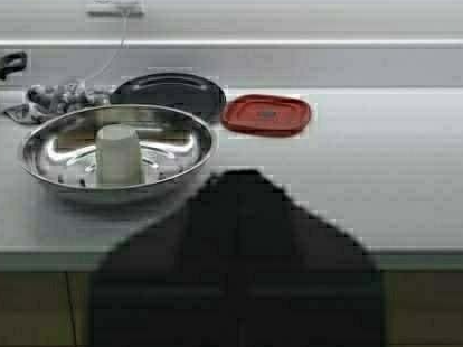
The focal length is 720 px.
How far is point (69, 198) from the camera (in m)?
1.003
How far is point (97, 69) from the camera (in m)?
1.422
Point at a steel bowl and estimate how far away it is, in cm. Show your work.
Location: (56, 153)
Opposite edges: (19, 155), (210, 155)
Span in pixels = 210 - 19 = 191 px
Physical span ≈ 28.2 cm
Distance from the camera = focal length * physical span / span in pixels = 720 * 28.2 / 191 = 106.3 cm
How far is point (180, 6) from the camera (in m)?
1.387
